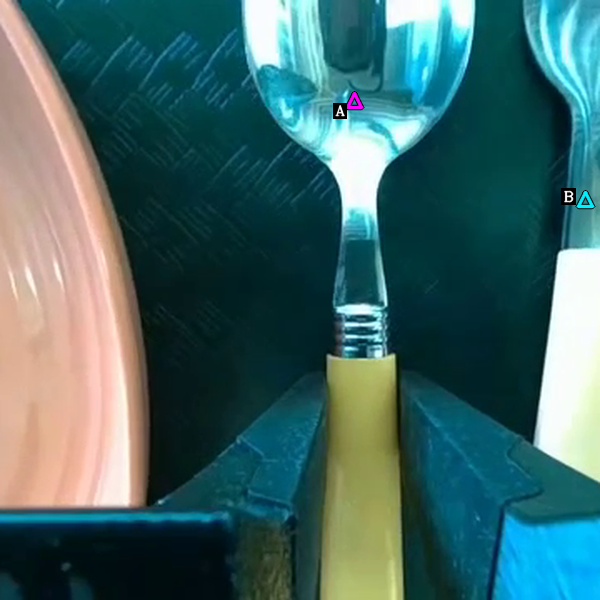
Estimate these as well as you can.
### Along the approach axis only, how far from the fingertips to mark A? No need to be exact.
1 cm

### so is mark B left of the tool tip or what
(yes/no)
No

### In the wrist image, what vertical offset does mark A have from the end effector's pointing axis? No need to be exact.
6 cm up

